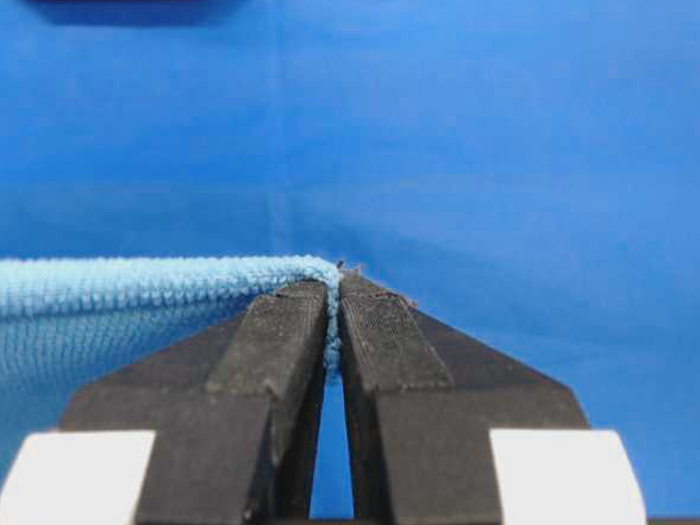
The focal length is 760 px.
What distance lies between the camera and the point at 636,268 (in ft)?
1.066

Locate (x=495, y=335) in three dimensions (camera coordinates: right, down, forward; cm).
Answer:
(2.3, 1.1, 11.8)

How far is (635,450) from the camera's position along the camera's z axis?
0.089 m

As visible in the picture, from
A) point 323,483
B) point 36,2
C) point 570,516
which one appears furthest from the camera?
point 36,2

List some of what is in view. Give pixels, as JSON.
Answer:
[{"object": "hem", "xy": [141, 273]}]

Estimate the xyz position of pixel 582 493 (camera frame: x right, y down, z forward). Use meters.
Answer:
(0.027, 0.027, 0.089)

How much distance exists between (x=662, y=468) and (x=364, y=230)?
0.775 feet

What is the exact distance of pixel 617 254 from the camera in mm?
327

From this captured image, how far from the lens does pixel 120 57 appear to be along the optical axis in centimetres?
34.9

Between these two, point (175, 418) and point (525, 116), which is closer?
point (175, 418)

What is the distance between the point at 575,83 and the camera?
1.195 ft

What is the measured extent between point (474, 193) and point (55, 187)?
18.0 centimetres

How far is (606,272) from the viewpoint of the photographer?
1.059 ft

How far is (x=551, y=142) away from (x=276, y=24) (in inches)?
5.58

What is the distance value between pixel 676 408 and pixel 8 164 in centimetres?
29.2

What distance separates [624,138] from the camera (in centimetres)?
35.4

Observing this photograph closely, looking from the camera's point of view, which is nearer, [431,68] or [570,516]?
[570,516]

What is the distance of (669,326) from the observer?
0.314 metres
